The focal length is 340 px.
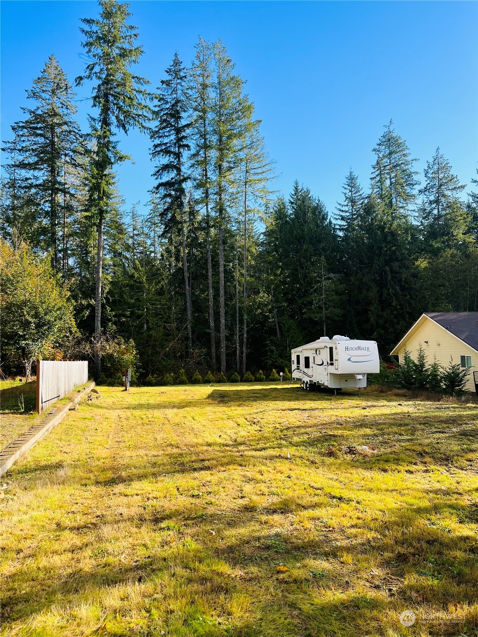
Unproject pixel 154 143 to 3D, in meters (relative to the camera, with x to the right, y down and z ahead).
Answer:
(-5.94, -12.28, 23.94)

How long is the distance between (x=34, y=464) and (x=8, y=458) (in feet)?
1.30

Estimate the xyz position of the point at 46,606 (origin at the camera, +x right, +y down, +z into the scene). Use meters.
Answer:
(-1.28, 1.92, 2.27)

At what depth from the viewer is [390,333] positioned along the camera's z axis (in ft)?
85.6

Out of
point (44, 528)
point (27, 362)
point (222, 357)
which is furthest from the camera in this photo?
point (222, 357)

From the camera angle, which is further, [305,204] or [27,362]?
[305,204]

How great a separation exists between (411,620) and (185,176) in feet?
82.2

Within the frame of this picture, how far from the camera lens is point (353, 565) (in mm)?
2750

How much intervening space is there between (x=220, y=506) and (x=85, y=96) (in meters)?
22.1

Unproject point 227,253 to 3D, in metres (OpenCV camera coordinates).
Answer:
(-0.89, -5.11, 26.78)

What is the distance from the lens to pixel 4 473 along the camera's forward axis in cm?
482

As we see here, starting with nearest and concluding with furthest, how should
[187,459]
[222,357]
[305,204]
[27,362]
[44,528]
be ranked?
[44,528] → [187,459] → [27,362] → [222,357] → [305,204]

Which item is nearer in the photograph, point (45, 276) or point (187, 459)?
point (187, 459)

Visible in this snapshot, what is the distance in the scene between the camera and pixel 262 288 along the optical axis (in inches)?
1049

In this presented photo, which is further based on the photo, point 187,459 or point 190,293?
point 190,293

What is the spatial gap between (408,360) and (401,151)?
2616 cm

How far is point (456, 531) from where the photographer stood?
10.7ft

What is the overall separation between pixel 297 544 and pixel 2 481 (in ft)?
13.2

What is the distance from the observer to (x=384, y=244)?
27312 millimetres

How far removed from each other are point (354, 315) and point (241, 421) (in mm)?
20943

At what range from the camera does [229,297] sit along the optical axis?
2662 cm

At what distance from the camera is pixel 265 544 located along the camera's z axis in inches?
123

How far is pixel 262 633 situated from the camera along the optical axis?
2066 millimetres
